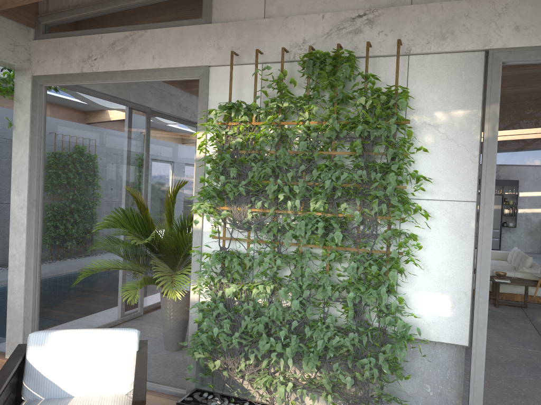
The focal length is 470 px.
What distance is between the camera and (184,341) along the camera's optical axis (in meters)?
3.52

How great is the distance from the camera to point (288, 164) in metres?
3.28

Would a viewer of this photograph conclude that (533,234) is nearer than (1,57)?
Yes

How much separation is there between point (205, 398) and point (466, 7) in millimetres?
3336

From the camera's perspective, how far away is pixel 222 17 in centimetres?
365

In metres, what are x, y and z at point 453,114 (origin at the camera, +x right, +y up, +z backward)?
(1.19, 0.58, -3.06)

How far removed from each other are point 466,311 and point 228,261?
5.45 ft

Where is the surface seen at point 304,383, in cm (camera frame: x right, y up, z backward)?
(25, -136, -350)

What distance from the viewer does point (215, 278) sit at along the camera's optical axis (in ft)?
11.4

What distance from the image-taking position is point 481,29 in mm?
2966

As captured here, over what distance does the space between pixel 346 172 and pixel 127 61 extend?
2.11 metres

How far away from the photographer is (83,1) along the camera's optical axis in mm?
4147

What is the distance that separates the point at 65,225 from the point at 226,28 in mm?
2263

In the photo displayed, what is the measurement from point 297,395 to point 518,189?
6.54 ft

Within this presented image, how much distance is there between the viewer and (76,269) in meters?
4.20

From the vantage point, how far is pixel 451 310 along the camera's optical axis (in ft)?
10.1

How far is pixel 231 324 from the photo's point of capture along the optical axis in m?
3.47

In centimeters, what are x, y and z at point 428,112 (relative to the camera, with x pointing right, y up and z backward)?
(105, 60, -311)

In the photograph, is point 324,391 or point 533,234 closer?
point 533,234

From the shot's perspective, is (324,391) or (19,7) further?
(19,7)

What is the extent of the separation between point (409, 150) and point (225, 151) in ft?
4.29

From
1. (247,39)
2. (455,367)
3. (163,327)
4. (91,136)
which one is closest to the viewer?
(455,367)

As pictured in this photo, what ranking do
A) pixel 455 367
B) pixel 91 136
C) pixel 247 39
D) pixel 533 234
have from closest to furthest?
pixel 533 234 < pixel 455 367 < pixel 247 39 < pixel 91 136
